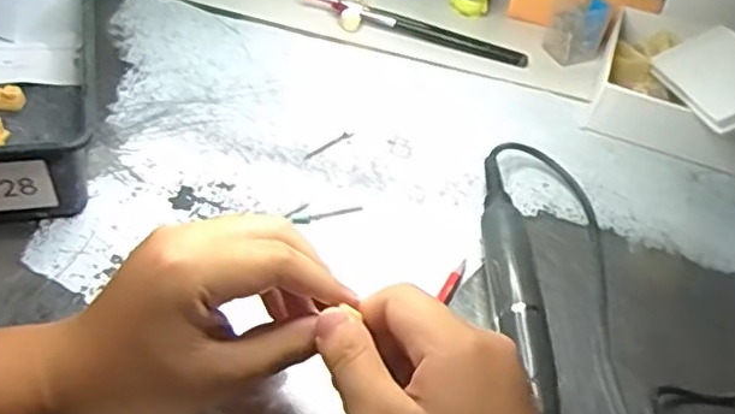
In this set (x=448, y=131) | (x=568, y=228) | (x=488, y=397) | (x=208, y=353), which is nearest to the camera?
(x=488, y=397)

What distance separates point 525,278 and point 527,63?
26.1cm

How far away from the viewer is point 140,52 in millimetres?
556

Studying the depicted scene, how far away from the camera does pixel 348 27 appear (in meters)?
0.620

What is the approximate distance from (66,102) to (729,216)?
46.3 cm

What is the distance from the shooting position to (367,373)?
0.953ft

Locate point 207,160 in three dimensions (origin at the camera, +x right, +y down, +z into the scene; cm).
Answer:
(-10.7, -3.1, 48.6)

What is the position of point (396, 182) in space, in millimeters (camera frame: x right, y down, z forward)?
(19, -16, 495)

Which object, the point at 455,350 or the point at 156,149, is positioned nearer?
the point at 455,350

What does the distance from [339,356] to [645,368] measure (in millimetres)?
204

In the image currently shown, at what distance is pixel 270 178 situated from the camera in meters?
0.483

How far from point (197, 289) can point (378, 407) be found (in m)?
0.085

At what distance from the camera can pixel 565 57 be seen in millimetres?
624

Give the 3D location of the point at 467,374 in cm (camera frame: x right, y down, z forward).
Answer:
(3.7, 6.3, 27.7)

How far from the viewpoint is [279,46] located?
59.0cm

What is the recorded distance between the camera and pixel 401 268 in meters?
0.438

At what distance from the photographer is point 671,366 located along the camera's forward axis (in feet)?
1.373

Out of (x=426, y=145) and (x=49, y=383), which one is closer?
(x=49, y=383)

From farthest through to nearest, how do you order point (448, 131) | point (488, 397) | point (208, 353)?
point (448, 131) → point (208, 353) → point (488, 397)

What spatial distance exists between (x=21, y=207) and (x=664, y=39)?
1.650 ft

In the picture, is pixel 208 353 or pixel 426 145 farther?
pixel 426 145

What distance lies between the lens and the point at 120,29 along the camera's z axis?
1.872ft

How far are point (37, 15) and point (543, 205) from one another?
36.6 centimetres
